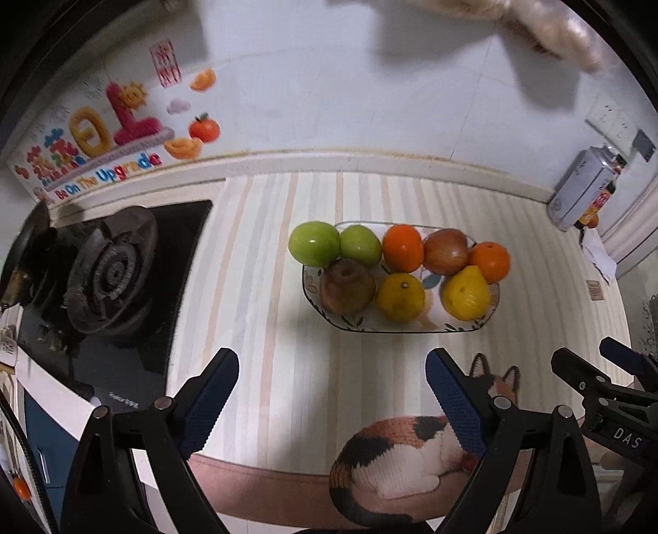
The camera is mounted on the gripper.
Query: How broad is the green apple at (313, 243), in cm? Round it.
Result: Around 6 centimeters, I'd say.
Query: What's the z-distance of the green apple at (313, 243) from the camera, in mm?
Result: It's about 282 millimeters away.
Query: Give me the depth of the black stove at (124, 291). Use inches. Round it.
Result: Maybe 12 inches.
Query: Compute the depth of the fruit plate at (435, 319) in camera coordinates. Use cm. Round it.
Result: 30 centimeters, roughly.
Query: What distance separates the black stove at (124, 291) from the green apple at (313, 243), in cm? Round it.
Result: About 32 centimeters apart.
